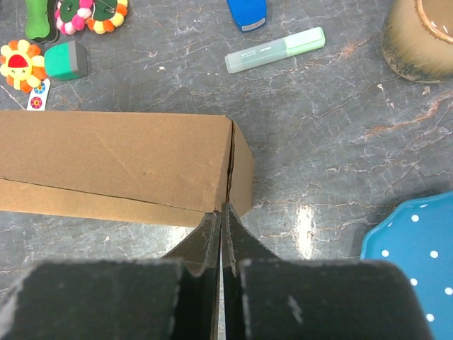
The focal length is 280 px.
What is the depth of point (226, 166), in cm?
16.9
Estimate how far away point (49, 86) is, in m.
0.390
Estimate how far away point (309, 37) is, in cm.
31.4
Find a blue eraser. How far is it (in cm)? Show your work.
Position in the image: (248, 12)
Endpoints: (232, 15), (265, 15)
Size in the image = 265 − 232 = 33 px
Physical size ≈ 3.9 cm
Depth = focal length × physical size / size in the image = 280 × 3.9 / 33 = 33.1 cm
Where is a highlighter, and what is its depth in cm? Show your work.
Position in the image: (304, 42)
Endpoints: (226, 64), (324, 35)
Size in the image = √((324 − 226)² + (64 − 35)²) = 102 px
Physical size ≈ 11.6 cm
Depth = focal length × physical size / size in the image = 280 × 11.6 / 102 = 31.8 cm
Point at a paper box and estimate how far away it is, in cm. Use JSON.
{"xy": [146, 168], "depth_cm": 16.6}
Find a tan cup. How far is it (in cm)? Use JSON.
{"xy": [417, 31], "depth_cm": 23.4}
